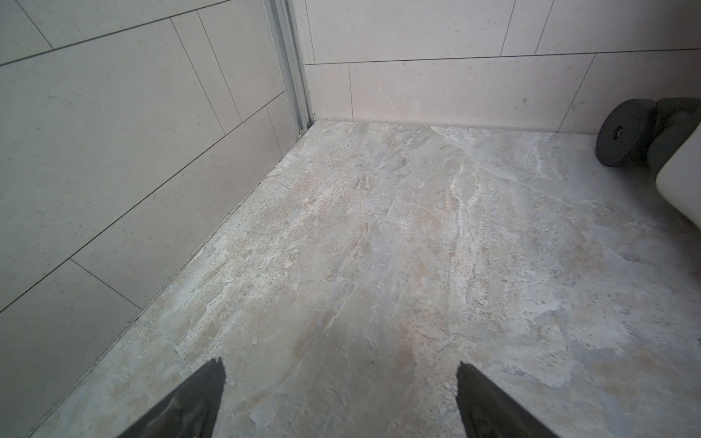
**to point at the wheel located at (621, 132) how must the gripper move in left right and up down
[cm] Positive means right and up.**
+29.8, +6.0

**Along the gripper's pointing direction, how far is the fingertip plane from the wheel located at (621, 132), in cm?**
20.7

